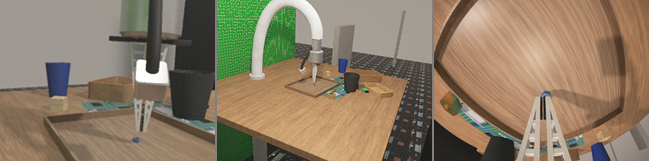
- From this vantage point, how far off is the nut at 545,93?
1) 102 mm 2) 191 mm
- 1
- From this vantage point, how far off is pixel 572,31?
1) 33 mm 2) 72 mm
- 2
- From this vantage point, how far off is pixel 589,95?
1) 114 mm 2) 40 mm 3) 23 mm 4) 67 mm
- 1
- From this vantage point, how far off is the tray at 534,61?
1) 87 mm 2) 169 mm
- 1
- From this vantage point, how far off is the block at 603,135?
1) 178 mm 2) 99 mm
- 1
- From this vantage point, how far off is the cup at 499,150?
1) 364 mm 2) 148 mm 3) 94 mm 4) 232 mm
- 2
